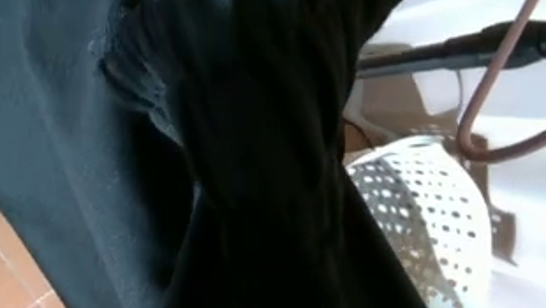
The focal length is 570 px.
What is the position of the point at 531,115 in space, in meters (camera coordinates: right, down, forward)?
(0.362, -0.054, 0.832)

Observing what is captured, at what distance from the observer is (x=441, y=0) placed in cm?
83.8

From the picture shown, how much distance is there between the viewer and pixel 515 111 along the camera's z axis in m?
0.87

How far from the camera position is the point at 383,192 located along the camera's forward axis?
4.150 feet

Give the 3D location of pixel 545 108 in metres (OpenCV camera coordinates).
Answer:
(0.371, -0.062, 0.810)

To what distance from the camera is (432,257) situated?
1194mm

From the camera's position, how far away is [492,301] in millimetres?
1371

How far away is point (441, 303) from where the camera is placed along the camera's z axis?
1129 mm

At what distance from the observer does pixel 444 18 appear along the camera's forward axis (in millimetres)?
880

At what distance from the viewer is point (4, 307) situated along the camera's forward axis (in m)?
1.06

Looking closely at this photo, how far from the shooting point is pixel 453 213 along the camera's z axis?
1.12 m
